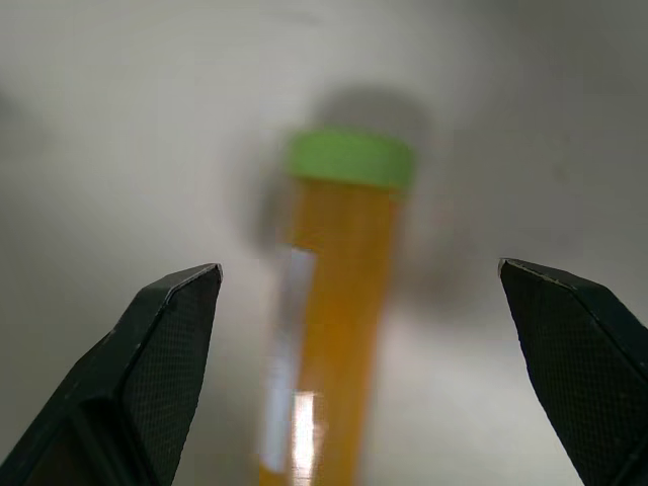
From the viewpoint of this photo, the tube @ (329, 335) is 0.109 meters away.
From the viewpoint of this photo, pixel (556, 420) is 0.076 meters away.
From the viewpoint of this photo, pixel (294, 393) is 0.112 meters away.
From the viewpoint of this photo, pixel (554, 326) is 0.077 meters away.
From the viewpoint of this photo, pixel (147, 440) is 0.062 meters away.
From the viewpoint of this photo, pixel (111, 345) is 0.062 meters away.
